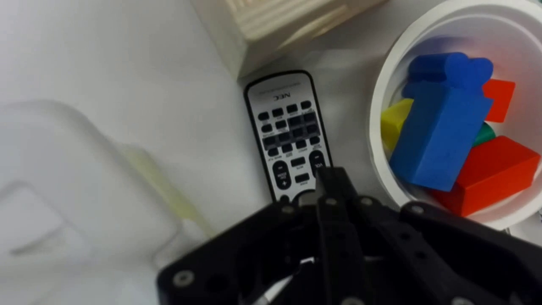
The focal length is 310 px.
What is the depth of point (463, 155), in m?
0.19
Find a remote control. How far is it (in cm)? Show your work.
Location: (281, 100)
Edge pixels: (258, 144), (323, 127)
Size in pixels = sqrt((323 - 258)^2 + (144 - 127)^2) = 67 px
True size ≈ 5.2 cm
Distance from the camera = focal length * true size / size in pixels = 310 * 5.2 / 67 = 24.1 cm
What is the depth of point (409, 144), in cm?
20.5
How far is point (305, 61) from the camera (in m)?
0.24
